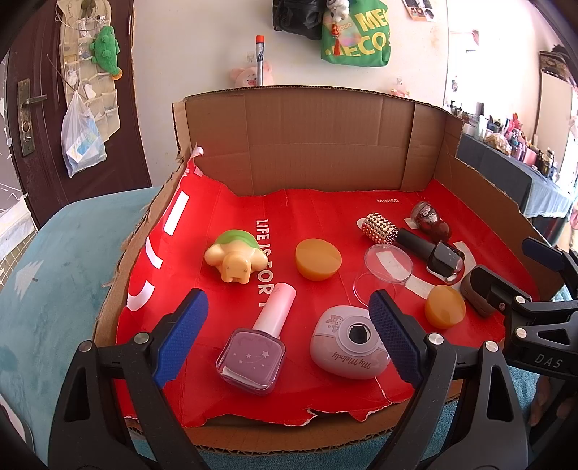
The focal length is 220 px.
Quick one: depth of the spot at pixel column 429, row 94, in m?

0.895 metres.

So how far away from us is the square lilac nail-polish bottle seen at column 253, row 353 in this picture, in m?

0.110 metres.

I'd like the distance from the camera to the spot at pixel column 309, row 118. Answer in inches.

9.1 inches.

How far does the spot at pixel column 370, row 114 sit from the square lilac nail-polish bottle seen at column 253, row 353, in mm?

270 millimetres.

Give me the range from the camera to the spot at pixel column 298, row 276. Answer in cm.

17.9 centimetres.

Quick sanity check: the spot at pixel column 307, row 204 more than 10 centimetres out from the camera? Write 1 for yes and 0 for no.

1

